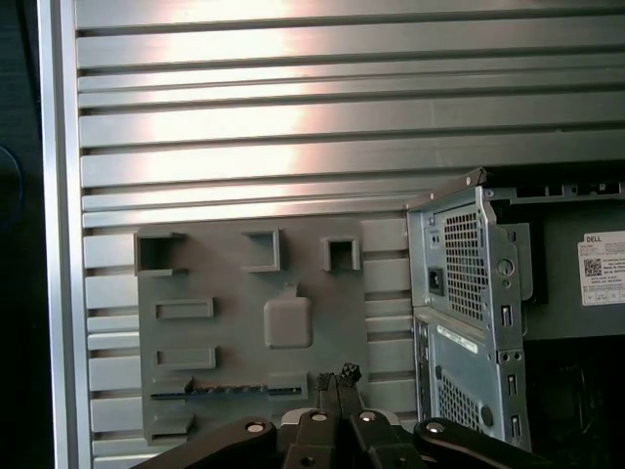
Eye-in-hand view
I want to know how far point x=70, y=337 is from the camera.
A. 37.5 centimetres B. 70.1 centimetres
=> A. 37.5 centimetres
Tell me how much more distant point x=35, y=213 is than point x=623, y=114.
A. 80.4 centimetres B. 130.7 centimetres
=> A. 80.4 centimetres
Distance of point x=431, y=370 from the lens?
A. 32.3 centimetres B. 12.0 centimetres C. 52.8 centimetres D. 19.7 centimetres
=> A. 32.3 centimetres
